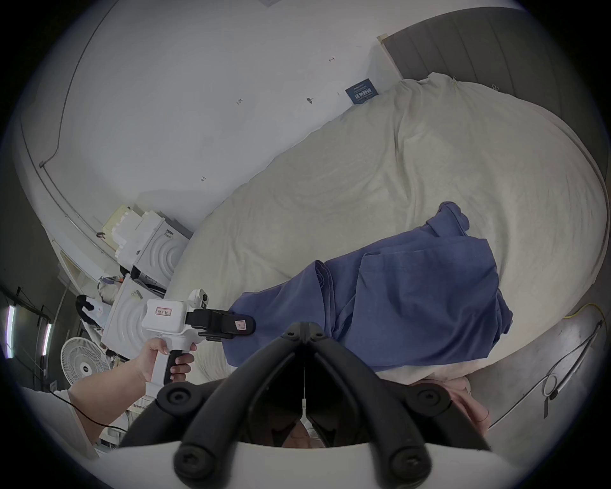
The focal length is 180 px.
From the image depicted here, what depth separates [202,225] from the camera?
4.336 ft

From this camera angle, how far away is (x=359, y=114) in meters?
0.653

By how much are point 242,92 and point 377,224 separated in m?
1.166

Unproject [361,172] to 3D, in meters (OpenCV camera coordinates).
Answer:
(0.128, -0.166, 0.382)

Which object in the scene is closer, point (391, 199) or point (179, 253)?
point (391, 199)

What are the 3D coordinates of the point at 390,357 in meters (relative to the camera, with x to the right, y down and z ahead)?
(0.093, 0.123, 0.158)

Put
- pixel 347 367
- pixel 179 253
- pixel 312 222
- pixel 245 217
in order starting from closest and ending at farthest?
1. pixel 347 367
2. pixel 312 222
3. pixel 245 217
4. pixel 179 253

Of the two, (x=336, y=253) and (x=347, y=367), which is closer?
(x=347, y=367)

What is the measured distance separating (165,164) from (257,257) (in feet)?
4.579

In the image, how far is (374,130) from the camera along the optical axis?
1.515 ft

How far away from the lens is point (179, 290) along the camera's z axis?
78.2 centimetres

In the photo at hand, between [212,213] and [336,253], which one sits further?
[212,213]

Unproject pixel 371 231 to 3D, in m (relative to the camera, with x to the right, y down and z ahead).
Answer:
(0.107, -0.021, 0.282)

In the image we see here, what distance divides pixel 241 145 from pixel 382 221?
1.168m

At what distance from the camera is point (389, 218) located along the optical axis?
0.272 meters

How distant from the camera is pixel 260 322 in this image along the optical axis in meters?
0.283

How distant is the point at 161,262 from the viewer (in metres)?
1.192

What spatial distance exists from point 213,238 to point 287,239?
591mm

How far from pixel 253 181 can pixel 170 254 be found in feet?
3.370

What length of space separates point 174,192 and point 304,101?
129.4cm

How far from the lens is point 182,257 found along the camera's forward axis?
116.3cm

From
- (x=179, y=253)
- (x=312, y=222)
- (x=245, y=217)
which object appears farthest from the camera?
(x=179, y=253)

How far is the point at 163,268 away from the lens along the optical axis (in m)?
1.184
